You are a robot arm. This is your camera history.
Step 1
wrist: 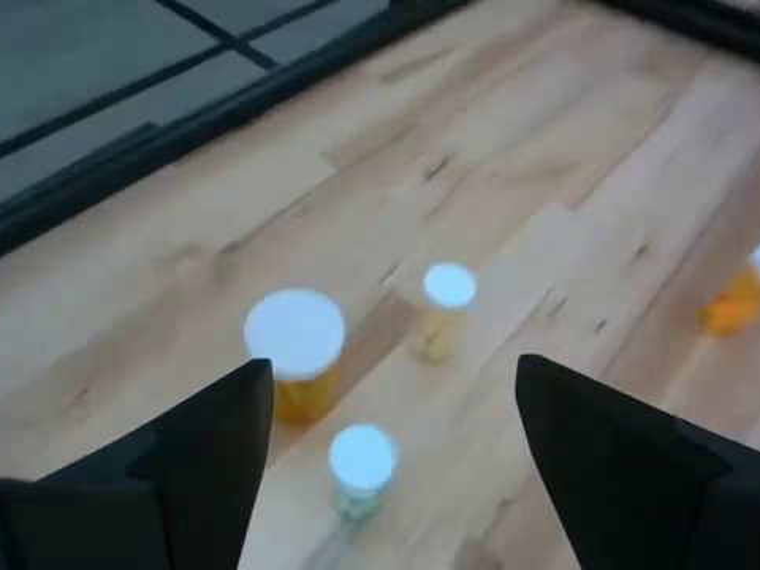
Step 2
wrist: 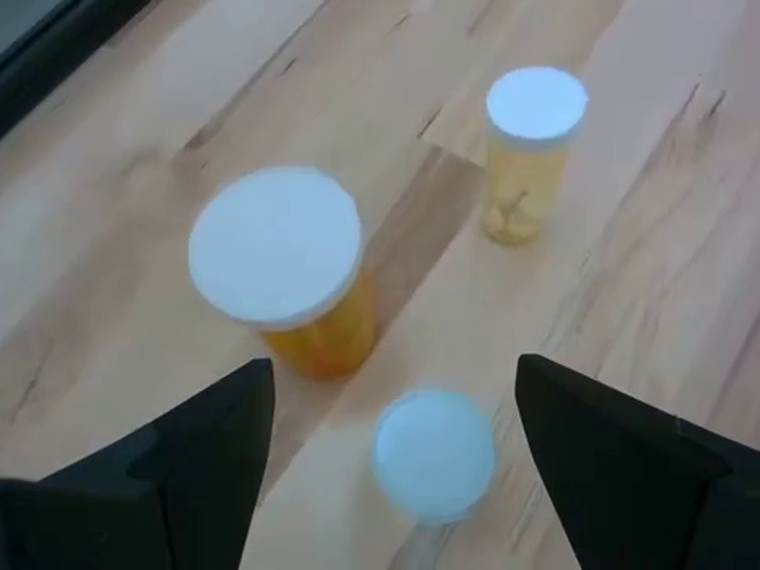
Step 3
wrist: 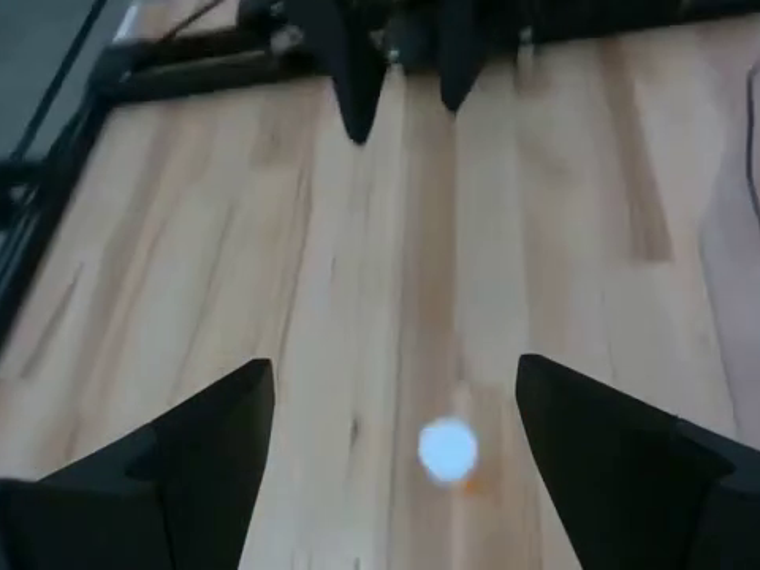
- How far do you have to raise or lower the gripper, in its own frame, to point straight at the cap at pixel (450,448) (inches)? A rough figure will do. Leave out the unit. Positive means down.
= 3
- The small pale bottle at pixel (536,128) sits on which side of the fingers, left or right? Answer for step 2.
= right
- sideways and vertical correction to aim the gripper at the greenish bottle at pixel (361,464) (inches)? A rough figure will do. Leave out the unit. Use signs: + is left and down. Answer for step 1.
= [0, 3]
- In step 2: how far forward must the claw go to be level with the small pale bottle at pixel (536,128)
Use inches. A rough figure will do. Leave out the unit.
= 2
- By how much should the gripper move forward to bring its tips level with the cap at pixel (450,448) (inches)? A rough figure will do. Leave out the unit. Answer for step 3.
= 4
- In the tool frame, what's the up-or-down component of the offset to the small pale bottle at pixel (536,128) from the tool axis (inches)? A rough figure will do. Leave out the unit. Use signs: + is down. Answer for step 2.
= -2
